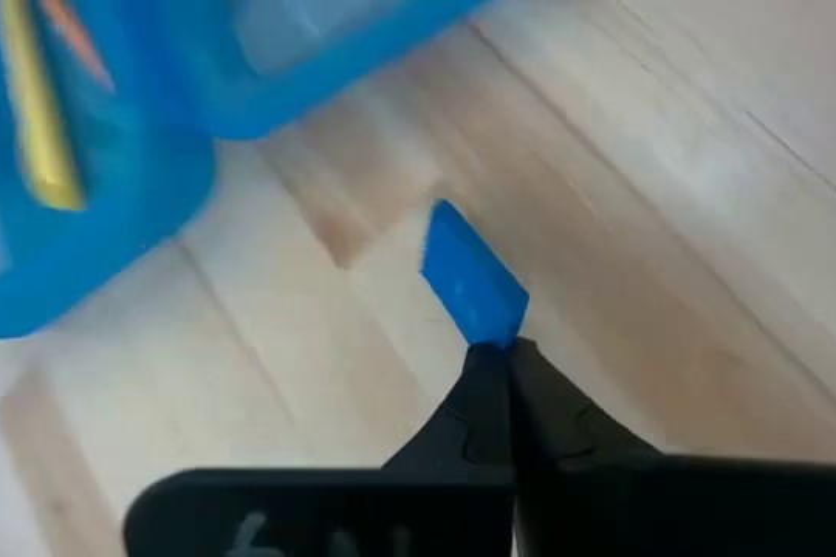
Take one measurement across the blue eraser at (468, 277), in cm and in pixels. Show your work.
Physical span ≈ 2.0 cm
Opposite edges: (440, 301), (496, 256)
Span in the image = √((496 − 440)² + (301 − 256)²) = 72 px
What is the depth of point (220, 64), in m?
0.16
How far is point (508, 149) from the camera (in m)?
0.14
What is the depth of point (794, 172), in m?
0.11
